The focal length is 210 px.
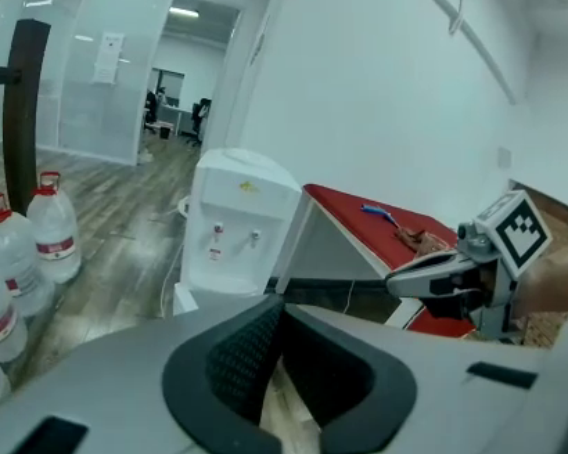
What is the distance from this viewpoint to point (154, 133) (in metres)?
4.136

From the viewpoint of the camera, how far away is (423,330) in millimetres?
443

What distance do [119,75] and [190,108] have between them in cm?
231.2

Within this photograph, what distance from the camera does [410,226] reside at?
100.8 centimetres

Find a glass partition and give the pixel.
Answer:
(101, 72)

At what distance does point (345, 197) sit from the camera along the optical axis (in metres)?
1.075

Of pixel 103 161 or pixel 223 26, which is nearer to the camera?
pixel 103 161

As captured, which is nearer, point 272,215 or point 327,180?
point 272,215

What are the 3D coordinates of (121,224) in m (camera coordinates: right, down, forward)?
(-1.261, 0.003, 1.384)

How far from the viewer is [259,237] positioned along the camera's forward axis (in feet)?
2.053

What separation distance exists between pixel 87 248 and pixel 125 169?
1.693 metres

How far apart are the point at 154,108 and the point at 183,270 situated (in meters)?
4.839

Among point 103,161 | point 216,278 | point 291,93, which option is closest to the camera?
point 216,278

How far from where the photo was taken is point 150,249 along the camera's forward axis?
51.12 inches

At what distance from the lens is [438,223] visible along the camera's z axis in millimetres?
1374

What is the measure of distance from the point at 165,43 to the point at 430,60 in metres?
5.065

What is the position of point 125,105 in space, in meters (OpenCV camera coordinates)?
(-2.085, -1.555, 2.076)

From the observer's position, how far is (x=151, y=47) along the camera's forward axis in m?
1.835
